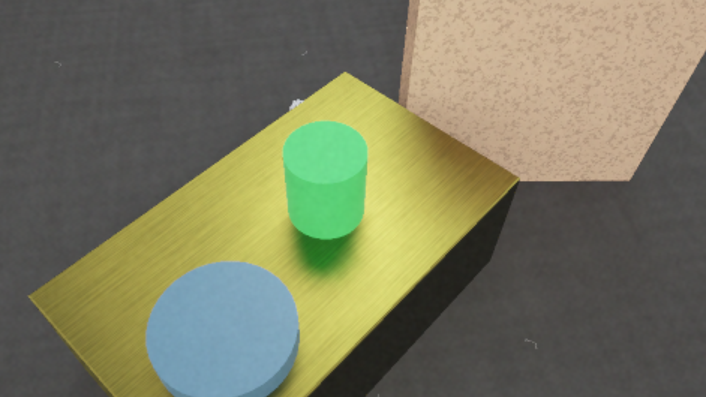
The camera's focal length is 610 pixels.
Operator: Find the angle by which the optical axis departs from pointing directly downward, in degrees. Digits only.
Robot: 38
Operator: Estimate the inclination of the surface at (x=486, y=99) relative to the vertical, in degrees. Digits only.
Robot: 0
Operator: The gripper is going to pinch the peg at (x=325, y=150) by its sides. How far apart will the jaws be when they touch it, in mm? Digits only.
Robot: 22
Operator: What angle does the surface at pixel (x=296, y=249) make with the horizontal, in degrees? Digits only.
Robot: 0
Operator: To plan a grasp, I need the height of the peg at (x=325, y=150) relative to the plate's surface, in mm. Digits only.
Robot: 24
